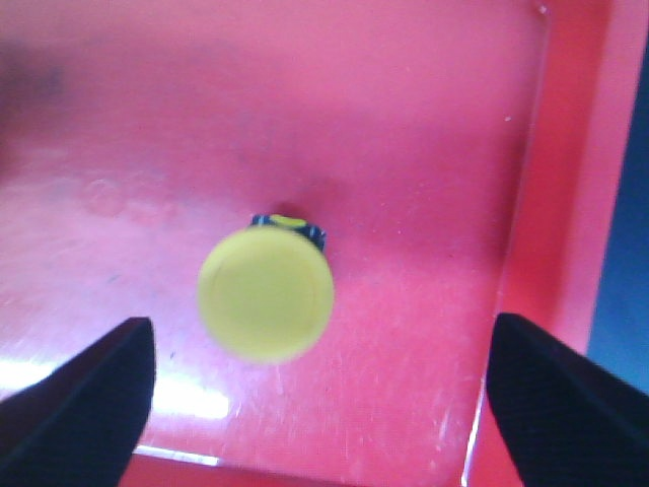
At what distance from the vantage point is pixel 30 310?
8.84 inches

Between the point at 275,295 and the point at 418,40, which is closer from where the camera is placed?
the point at 275,295

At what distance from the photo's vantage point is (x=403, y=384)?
8.94 inches

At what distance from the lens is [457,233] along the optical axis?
22.4 cm

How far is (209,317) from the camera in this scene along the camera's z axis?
148 millimetres

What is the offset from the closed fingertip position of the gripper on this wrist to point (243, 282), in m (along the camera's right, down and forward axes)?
(-0.024, -0.014, 0.028)

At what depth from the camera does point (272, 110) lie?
221mm

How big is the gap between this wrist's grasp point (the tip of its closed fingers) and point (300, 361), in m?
0.11

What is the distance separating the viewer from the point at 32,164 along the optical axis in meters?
0.22

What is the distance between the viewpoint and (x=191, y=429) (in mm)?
227

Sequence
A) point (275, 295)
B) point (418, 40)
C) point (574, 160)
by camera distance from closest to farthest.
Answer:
point (275, 295), point (574, 160), point (418, 40)

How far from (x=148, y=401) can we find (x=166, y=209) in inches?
4.85

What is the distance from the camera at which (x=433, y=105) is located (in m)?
0.22

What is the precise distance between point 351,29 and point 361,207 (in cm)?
7.8

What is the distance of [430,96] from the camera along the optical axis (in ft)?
0.73

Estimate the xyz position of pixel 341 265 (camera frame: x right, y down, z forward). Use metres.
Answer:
(0.007, 0.016, 0.224)

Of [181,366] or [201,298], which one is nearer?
[201,298]

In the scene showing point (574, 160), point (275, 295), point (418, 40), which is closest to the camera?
point (275, 295)

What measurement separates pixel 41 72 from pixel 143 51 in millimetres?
46

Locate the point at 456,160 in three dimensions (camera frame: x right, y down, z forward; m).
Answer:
(0.058, -0.030, 0.222)

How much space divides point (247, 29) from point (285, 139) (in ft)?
0.16

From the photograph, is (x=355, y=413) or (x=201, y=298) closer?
(x=201, y=298)

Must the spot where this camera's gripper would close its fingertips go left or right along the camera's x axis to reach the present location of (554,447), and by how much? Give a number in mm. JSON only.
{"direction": "right", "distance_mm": 34}

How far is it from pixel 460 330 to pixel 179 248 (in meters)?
0.13

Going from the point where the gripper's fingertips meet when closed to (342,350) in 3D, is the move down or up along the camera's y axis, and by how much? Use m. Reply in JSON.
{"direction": "down", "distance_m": 0.024}

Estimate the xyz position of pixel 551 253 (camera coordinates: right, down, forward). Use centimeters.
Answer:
(8.9, 0.9, 20.1)

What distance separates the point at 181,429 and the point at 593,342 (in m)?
0.19
